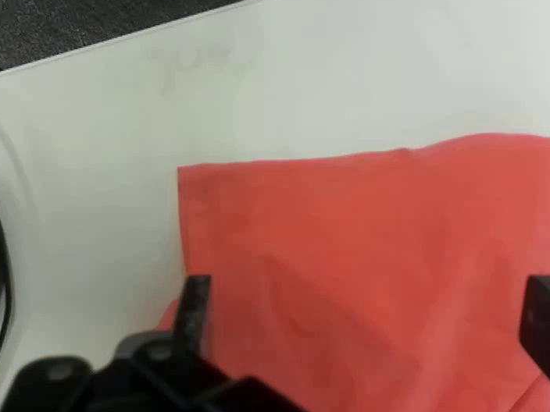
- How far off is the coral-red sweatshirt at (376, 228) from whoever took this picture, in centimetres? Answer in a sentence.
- The estimated depth of the coral-red sweatshirt at (376, 228) from the camera is 34.1 cm.
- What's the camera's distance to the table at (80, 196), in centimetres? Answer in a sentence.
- Seen from the camera, the table at (80, 196) lies at a depth of 36.5 cm.
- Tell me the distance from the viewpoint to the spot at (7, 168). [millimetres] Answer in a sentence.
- The estimated depth of the spot at (7, 168) from the camera is 361 mm.
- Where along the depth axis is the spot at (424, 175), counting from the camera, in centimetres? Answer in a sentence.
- The estimated depth of the spot at (424, 175) from the camera is 34.0 cm.
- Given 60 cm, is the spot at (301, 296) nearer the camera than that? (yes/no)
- yes
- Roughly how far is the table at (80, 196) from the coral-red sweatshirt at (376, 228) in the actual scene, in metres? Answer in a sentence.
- The straight-line distance between the table at (80, 196) and the coral-red sweatshirt at (376, 228) is 0.187 m.
